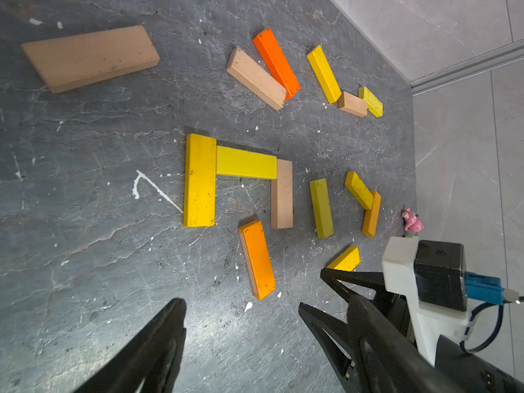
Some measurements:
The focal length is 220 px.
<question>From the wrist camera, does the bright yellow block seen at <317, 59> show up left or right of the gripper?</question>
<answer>right</answer>
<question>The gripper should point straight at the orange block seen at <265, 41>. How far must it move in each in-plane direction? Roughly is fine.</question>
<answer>left by 0 in; up by 5 in</answer>
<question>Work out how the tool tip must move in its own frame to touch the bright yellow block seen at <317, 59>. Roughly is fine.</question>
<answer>right by 3 in; up by 4 in; forward by 14 in</answer>
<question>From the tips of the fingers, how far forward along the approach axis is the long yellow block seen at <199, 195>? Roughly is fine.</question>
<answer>about 5 in</answer>
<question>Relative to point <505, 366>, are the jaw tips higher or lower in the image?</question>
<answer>higher</answer>
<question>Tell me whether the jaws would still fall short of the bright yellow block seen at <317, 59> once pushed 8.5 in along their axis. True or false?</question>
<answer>true</answer>
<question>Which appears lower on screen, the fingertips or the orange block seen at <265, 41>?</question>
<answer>the fingertips</answer>
